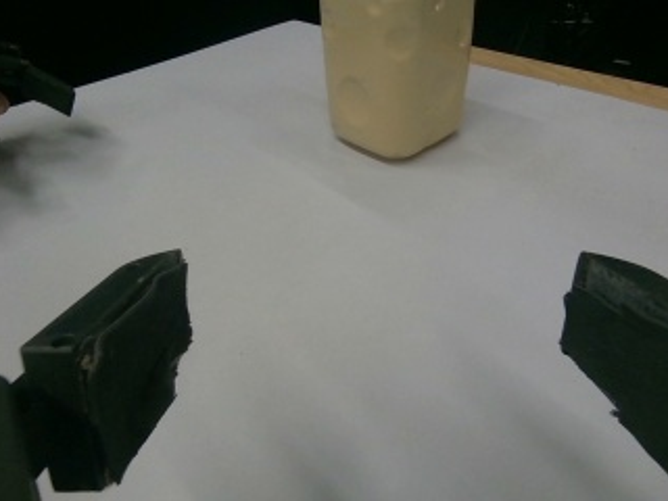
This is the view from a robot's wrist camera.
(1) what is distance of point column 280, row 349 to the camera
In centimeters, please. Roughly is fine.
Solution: Approx. 21 centimeters.
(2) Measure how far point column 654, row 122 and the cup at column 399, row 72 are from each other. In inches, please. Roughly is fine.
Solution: Approx. 8 inches.
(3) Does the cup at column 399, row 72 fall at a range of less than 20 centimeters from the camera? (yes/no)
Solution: No.
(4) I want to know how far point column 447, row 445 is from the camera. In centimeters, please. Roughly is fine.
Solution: Approx. 17 centimeters.
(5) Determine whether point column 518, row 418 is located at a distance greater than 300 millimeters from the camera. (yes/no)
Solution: No.
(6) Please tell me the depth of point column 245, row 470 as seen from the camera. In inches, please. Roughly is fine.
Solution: Approx. 7 inches.
